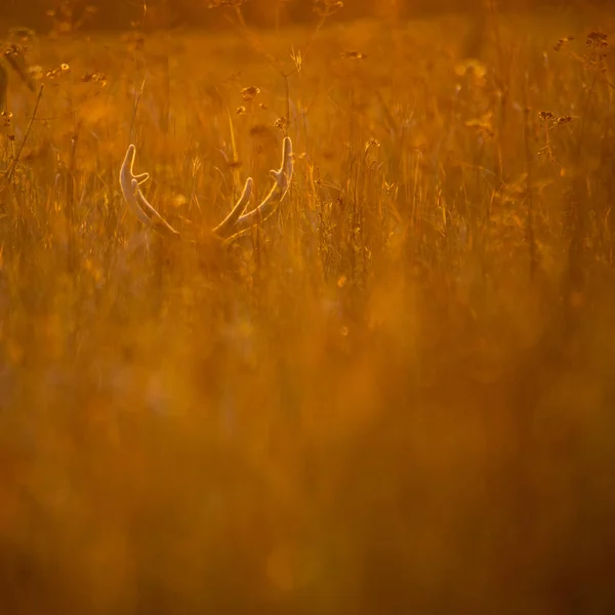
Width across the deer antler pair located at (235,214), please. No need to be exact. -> 40 cm
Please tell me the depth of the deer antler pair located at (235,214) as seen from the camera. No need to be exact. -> 336 cm
